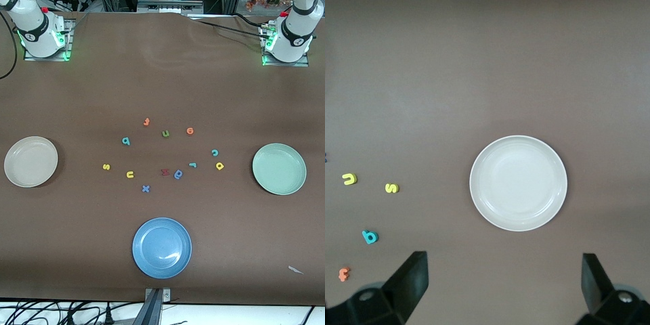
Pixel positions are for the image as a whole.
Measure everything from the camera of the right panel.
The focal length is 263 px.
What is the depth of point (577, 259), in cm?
56.9
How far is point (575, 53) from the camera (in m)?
0.52
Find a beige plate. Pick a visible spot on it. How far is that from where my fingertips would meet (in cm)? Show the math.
Where the fingertips would meet: pixel (507, 258), depth ~ 16.4 cm
Beige plate: pixel (517, 182), depth ~ 55.1 cm
Ahead = object depth - fingertip depth = 55.1 - 16.4 = 38.7 cm
Right of the fingertips ~ -0.3 cm
Down from the fingertips ~ -2.0 cm
Distance = sqrt(ahead**2 + right**2 + down**2) = sqrt(38.7**2 + (-0.3)**2 + (-2.0)**2) = 38.8 cm
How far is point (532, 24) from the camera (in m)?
0.52
